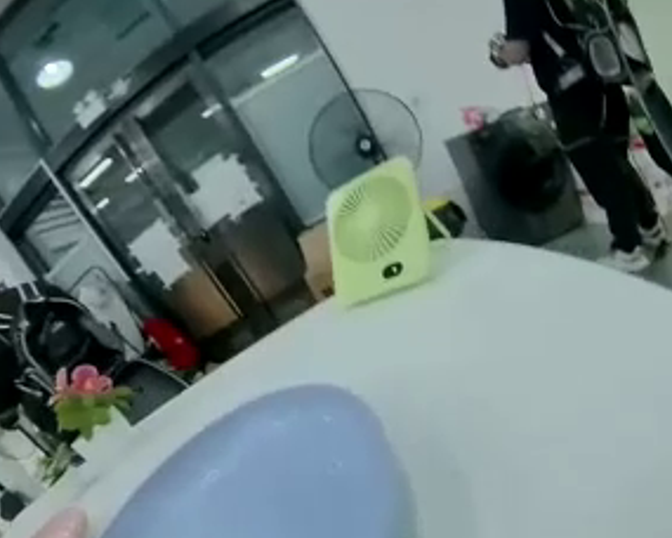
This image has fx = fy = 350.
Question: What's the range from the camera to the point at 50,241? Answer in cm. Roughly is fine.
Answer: about 384cm

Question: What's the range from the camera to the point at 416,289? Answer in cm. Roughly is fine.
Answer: about 43cm

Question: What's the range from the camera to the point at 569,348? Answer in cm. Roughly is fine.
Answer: about 20cm

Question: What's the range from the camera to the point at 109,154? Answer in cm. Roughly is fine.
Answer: about 358cm

